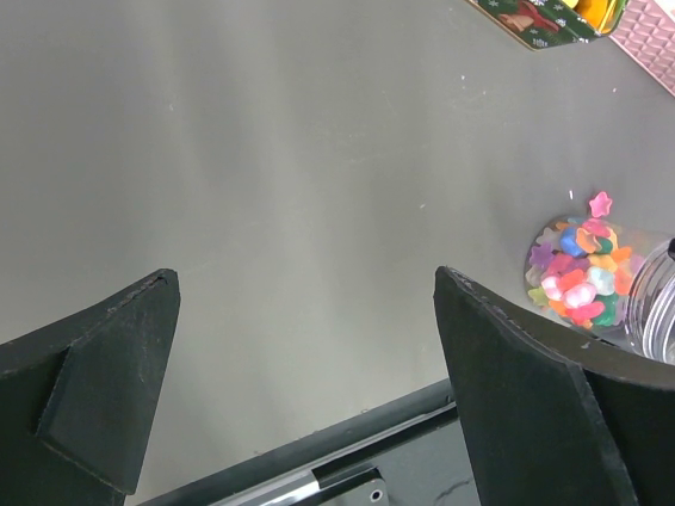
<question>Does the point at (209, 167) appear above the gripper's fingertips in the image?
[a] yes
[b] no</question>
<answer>a</answer>
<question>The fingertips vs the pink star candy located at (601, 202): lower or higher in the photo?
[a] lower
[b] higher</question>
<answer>a</answer>
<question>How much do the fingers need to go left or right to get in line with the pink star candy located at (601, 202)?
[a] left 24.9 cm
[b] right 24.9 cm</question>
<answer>b</answer>
